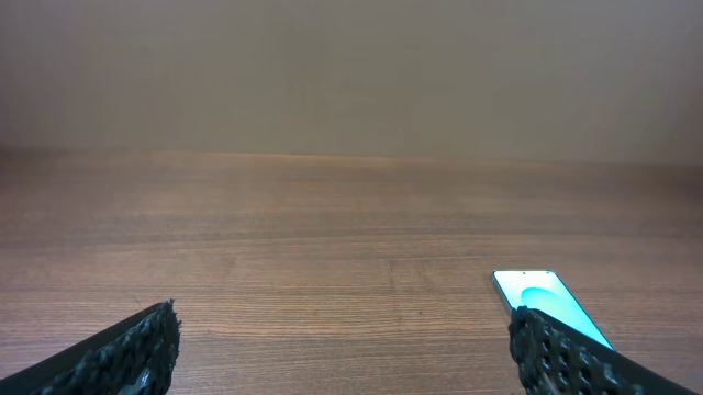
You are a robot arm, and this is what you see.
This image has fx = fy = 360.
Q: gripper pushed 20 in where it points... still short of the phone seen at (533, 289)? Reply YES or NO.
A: NO.
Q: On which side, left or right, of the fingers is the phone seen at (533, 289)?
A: right
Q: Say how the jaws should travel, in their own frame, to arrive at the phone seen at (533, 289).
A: 7.1 in right, 6.4 in down, 8.1 in forward.
